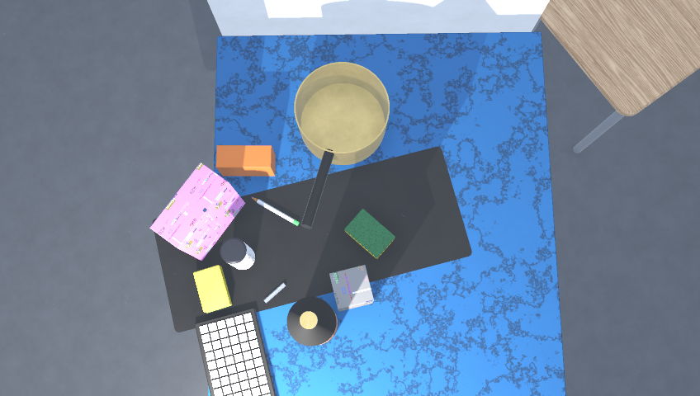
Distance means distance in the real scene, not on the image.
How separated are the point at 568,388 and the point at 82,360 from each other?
1588mm

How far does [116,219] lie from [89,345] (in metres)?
0.423

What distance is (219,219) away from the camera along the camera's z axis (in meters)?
1.464

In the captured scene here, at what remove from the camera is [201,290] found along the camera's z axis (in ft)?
4.895

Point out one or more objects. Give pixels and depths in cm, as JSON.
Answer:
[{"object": "pencil", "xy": [276, 211], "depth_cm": 155.2}]

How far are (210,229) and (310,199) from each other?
0.704 ft

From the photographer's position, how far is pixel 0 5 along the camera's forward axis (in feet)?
8.467

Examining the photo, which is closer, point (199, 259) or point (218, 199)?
point (218, 199)

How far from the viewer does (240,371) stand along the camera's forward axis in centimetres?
148.2

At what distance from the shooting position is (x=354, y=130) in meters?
1.592

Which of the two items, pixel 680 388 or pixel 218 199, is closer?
pixel 218 199

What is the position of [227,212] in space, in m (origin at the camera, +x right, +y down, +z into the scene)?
(-0.255, 0.030, 1.479)

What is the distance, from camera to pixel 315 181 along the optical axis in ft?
4.745

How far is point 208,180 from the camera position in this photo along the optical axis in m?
1.354

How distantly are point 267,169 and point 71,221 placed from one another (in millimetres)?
1204

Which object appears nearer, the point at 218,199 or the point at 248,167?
the point at 218,199

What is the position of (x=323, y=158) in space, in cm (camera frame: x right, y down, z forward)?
(-5.3, -8.1, 146.4)

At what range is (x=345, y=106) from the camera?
1603 mm
